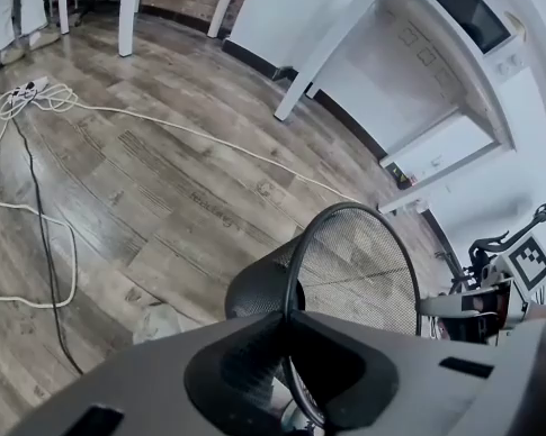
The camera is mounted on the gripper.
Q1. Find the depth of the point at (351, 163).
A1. 92.6 cm.

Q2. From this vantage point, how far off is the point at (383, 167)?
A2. 116.0 cm.

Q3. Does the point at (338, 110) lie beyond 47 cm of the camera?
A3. Yes.

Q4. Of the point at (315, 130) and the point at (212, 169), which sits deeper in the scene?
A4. The point at (315, 130).

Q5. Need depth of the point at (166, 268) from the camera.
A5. 35.6 cm.

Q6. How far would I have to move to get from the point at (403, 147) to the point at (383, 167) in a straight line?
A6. 22.9 cm.

